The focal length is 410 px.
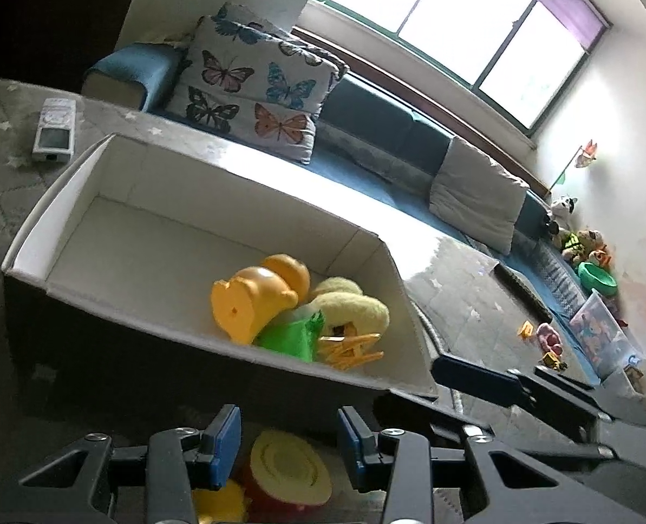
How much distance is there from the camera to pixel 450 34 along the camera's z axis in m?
2.32

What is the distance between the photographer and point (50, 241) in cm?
21.2

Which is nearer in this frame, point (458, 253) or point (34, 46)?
point (458, 253)

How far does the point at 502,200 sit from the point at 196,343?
84.61 inches

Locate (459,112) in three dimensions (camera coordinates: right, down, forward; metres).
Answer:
(0.940, -1.046, 2.507)

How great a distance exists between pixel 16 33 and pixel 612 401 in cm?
259.6

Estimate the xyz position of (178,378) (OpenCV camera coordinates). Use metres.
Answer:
(-0.078, 0.062, 0.201)

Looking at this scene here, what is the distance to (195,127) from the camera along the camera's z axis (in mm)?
1374

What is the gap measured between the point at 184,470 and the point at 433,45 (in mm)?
2875

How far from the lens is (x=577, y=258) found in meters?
2.08

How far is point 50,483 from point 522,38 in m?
3.21

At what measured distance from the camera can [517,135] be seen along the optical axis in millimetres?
2652

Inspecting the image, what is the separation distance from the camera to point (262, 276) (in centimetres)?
27.2

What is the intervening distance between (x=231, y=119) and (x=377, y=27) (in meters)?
1.46

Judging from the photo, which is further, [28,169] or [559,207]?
[559,207]

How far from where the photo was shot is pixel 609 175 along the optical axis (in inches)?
80.38

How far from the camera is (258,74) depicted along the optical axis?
1.44 m

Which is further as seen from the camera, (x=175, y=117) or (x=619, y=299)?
(x=619, y=299)

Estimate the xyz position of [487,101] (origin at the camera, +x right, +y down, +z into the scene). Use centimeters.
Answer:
(120.8, -119.8, 259.3)

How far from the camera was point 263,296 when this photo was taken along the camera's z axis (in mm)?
263

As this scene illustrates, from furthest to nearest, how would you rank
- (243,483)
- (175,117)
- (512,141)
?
(512,141)
(175,117)
(243,483)

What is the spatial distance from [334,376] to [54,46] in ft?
7.51

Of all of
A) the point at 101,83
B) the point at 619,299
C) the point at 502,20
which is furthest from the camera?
the point at 502,20
